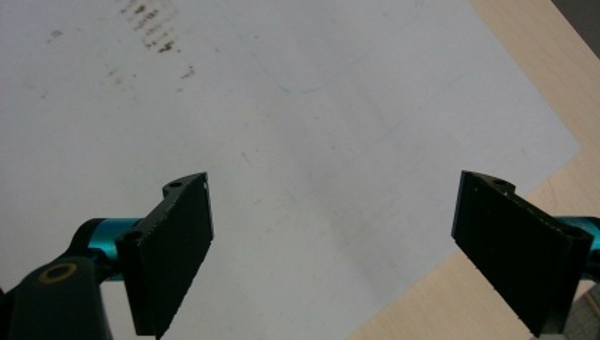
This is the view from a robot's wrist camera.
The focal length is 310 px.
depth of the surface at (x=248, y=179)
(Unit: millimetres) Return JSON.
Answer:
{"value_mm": 280}
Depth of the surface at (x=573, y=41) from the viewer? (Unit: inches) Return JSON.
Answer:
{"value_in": 12.1}
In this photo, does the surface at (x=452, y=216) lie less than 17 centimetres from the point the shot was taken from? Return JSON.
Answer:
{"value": false}
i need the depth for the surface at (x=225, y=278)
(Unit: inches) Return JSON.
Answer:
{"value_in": 10.7}
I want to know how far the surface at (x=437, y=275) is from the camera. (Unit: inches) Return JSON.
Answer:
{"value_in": 11.1}
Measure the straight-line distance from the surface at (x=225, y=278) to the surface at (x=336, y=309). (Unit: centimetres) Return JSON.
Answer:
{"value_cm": 10.2}
